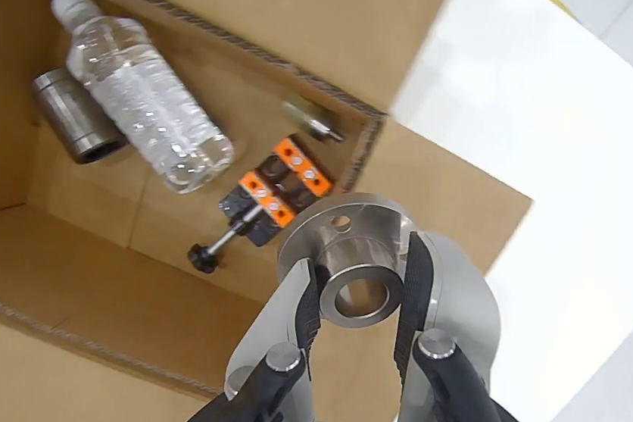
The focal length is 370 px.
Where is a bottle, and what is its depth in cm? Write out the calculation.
Position in the image: (113, 58)
Edge pixels: (106, 111), (165, 61)
Apparent size = √((165 − 106)² + (111 − 61)²) = 77 px
True size ≈ 6.5 cm
Depth = focal length × true size ÷ apparent size = 370 × 6.5 ÷ 77 = 31.2 cm
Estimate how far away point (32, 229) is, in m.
0.339
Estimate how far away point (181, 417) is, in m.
0.263
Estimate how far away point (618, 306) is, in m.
0.438
